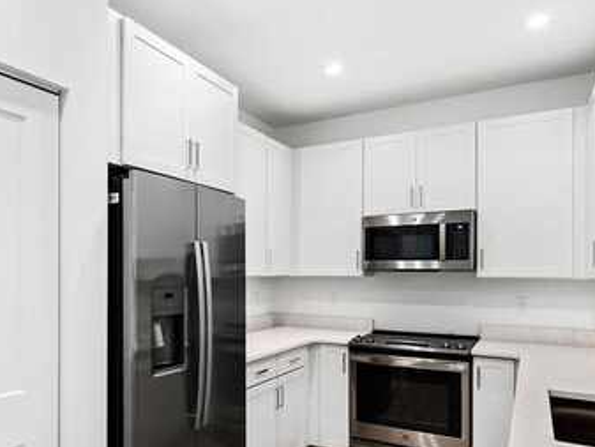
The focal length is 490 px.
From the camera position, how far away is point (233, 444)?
7.92ft

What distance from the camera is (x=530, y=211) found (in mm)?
3614

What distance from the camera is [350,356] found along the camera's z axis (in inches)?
141

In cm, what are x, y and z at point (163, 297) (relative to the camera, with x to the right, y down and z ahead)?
(-57, 31, 198)

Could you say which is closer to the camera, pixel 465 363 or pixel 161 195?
pixel 161 195

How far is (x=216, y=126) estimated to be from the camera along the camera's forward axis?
265 centimetres

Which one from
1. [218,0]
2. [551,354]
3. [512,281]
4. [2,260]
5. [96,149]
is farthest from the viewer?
[512,281]

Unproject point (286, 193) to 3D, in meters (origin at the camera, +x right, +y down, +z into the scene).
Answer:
(-0.12, -0.24, 4.18)

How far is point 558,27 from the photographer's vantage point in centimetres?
310

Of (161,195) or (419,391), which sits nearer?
(161,195)

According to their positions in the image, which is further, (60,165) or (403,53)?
(403,53)

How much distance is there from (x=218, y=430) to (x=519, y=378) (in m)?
1.44

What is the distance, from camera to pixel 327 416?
3.62m

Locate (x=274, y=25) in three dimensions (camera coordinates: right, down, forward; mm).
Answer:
(-152, -1081, 2855)

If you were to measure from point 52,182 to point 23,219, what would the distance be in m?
0.18

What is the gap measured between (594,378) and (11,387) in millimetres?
2482

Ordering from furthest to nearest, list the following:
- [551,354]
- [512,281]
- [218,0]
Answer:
1. [512,281]
2. [551,354]
3. [218,0]

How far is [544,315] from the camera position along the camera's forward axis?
149 inches

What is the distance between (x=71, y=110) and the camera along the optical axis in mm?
1744

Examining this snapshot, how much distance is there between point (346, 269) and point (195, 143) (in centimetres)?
197

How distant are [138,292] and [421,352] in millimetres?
2176

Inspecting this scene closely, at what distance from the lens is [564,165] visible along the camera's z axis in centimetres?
355

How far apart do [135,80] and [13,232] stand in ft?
2.85
